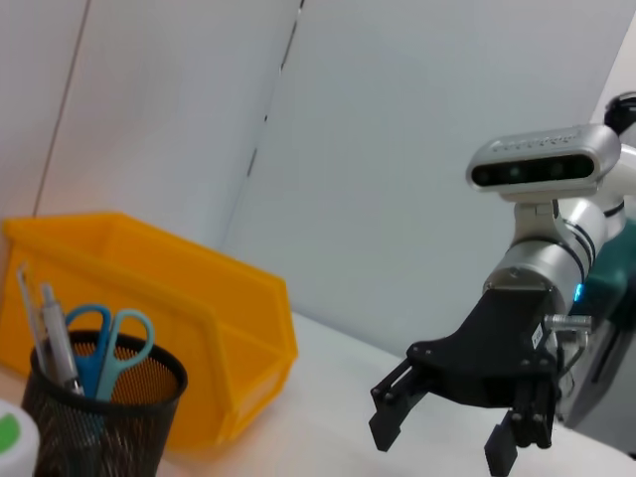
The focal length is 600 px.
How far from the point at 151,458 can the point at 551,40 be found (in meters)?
0.66

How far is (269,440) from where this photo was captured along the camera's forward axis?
0.50 m

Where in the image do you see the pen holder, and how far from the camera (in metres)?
[98,426], 0.297 metres

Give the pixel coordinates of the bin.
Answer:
[220,329]

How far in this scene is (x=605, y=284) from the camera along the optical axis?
132.9 cm

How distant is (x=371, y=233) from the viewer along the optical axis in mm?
829

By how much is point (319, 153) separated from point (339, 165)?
0.03m

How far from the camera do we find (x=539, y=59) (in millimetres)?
746

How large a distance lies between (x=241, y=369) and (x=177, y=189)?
0.833 feet

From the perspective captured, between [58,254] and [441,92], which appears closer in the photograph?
[58,254]

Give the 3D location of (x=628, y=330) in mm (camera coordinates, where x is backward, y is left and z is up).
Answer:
(-1928, -1000, -282)

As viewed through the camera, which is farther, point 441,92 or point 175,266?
point 441,92

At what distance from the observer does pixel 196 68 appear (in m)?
0.64

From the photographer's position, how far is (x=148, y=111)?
58.6 centimetres

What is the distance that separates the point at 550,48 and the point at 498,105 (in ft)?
0.29

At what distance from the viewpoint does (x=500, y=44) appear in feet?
2.48

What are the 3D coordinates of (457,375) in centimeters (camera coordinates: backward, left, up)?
(-38.5, -9.3, -8.5)

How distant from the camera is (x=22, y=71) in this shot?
427mm

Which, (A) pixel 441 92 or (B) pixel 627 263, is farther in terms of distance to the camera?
(B) pixel 627 263
